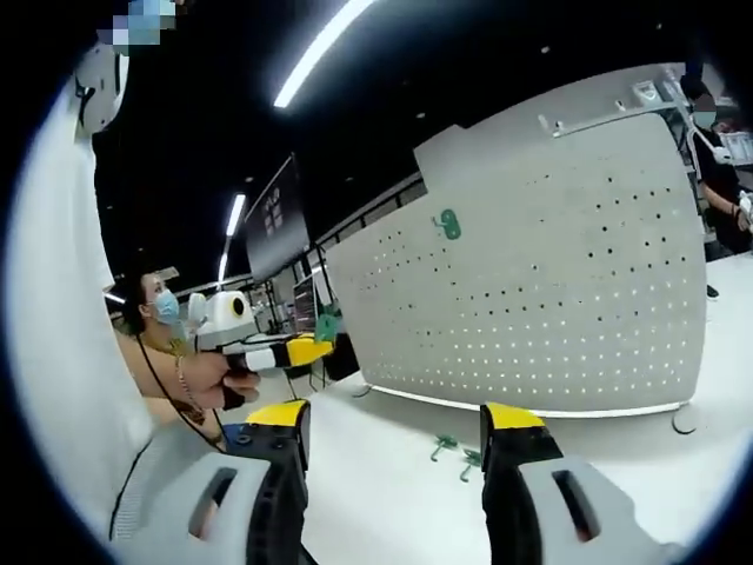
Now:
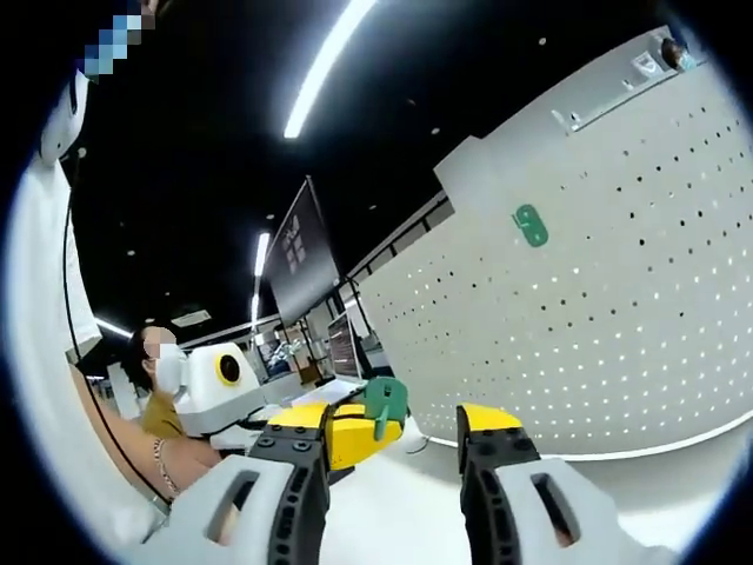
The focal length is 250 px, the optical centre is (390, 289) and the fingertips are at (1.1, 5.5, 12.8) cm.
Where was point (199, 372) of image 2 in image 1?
[220, 307]
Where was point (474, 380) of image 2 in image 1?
[417, 345]
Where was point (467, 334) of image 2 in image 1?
[417, 309]
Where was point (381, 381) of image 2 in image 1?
[324, 318]
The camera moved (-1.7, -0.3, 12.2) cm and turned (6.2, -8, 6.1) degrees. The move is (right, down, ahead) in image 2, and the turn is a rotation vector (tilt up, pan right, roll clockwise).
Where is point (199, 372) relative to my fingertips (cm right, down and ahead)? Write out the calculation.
In image 1: (220, 307)
Lens distortion: too large to triangulate
Depth by eye ~ 13.5 cm
Right of the camera ~ -14.0 cm
Down from the camera ~ 6.1 cm
Offset = (right, down, depth) - fingertips = (-14.0, 6.1, 13.5) - (1.1, 5.5, 12.8) = (-15.1, 0.6, 0.7) cm
Between the fingers? no
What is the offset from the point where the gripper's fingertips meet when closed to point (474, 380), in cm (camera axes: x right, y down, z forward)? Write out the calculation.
In image 1: (417, 345)
Lens distortion: too large to triangulate
Depth by eye ~ 33.3 cm
Right of the camera ~ 12.2 cm
Down from the camera ~ 13.3 cm
Offset = (right, down, depth) - fingertips = (12.2, 13.3, 33.3) - (1.1, 5.5, 12.8) = (11.1, 7.8, 20.5) cm
Between the fingers? no
